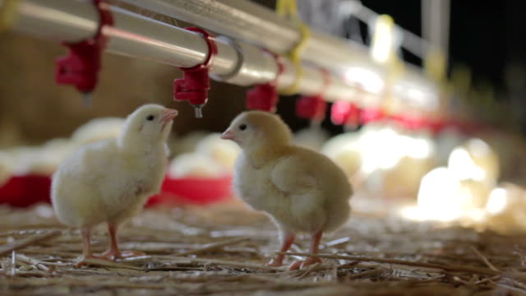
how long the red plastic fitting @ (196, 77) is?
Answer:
5.4 cm
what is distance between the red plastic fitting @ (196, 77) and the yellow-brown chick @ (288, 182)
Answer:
8.8 cm
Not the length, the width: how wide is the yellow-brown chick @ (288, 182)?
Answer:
5.8 cm
